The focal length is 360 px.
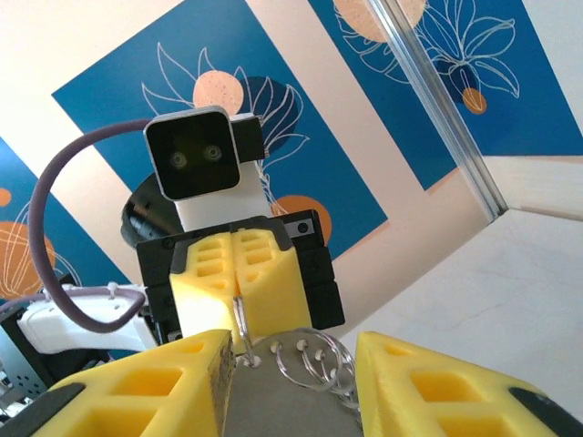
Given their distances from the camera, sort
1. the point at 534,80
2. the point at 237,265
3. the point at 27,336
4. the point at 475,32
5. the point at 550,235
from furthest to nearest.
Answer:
the point at 550,235
the point at 475,32
the point at 534,80
the point at 27,336
the point at 237,265

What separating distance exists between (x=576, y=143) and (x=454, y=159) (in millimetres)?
274

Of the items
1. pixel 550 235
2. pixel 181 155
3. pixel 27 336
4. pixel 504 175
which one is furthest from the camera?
pixel 504 175

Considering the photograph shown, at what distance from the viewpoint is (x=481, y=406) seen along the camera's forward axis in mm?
59

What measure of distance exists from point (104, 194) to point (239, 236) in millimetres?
653

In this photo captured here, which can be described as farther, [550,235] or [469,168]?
[469,168]

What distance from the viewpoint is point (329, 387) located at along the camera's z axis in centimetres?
10.6

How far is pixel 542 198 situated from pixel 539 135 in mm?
162

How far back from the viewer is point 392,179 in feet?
2.669

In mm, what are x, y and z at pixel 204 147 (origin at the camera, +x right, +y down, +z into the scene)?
(-43, -36, 180)

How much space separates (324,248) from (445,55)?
2.184 feet

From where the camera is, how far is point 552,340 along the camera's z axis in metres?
0.485

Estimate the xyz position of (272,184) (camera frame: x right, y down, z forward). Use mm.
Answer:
(-36, -73, 769)

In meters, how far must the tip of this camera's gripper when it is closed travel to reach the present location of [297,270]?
0.045

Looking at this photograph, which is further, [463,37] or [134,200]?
[463,37]

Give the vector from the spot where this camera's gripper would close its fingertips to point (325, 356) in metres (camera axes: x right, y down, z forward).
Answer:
(0.010, 0.009, 0.017)

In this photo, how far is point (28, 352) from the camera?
14.98 inches

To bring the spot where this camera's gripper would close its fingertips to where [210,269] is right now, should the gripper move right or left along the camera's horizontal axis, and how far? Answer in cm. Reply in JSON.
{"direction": "left", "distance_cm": 3.2}

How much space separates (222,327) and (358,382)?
1.86 inches

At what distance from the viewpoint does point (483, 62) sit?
62.7 centimetres

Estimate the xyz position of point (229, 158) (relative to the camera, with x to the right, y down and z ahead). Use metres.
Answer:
(-0.031, -0.031, 0.185)

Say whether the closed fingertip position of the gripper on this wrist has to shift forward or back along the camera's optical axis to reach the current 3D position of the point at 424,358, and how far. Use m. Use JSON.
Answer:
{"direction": "back", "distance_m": 0.020}

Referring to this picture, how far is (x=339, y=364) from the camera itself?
0.110 metres

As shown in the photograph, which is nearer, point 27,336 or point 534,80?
point 27,336

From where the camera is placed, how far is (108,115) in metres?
0.693

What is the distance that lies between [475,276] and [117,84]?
784 mm

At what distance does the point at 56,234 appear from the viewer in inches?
28.02
